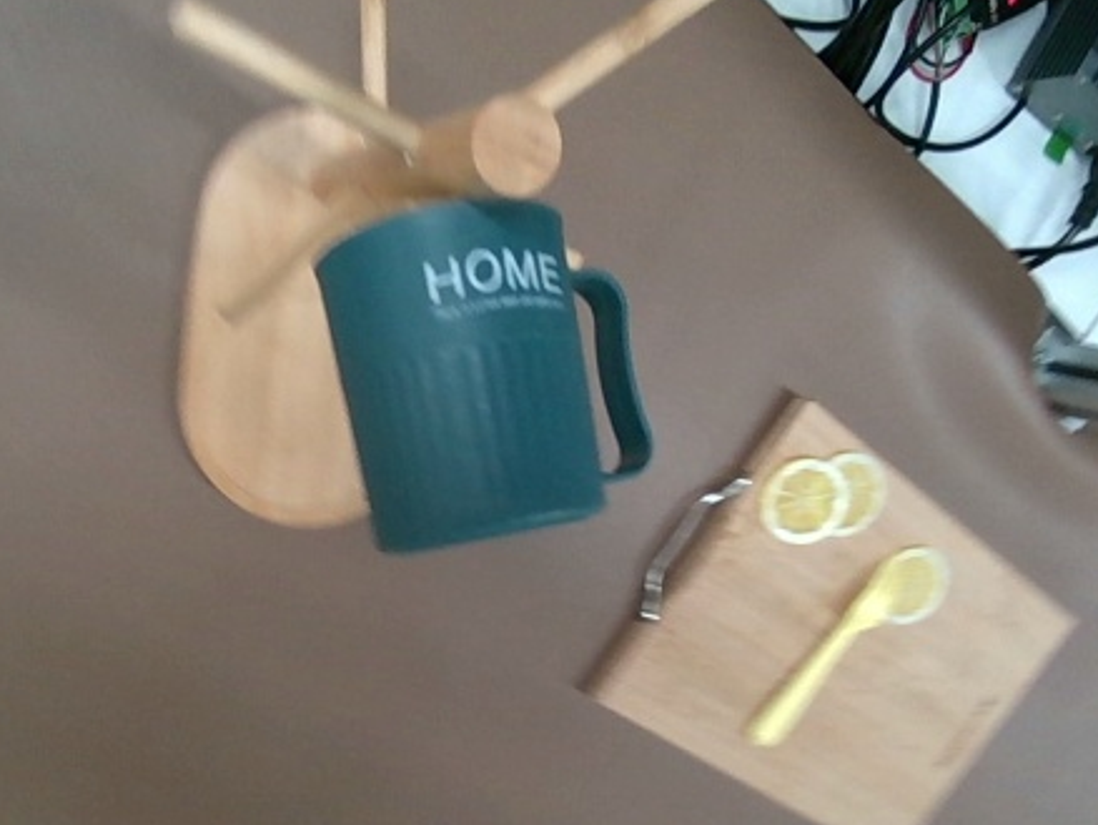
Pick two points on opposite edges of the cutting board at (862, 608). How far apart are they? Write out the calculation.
Real size ≈ 23.8 cm
Edges: (736, 778), (938, 507)
Size in pixels = √((938 − 736)² + (778 − 507)²) = 338 px
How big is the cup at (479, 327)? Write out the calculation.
Real size ≈ 9.6 cm
Edges: (452, 203), (524, 528)
Size in pixels = √((524 − 452)² + (528 − 203)²) = 333 px
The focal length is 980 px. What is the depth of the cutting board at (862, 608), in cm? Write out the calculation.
Depth = focal length × real size ÷ size in pixels = 980 × 23.8 ÷ 338 = 69.0 cm
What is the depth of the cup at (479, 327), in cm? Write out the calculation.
Depth = focal length × real size ÷ size in pixels = 980 × 9.6 ÷ 333 = 28.3 cm
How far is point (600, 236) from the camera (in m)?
0.559
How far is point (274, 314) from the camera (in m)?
0.509
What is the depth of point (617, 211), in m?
0.557
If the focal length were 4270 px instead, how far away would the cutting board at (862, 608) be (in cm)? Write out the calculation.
Depth = focal length × real size ÷ size in pixels = 4270 × 23.8 ÷ 338 = 300.7 cm
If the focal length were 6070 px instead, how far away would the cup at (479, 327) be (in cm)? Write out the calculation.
Depth = focal length × real size ÷ size in pixels = 6070 × 9.6 ÷ 333 = 175.0 cm
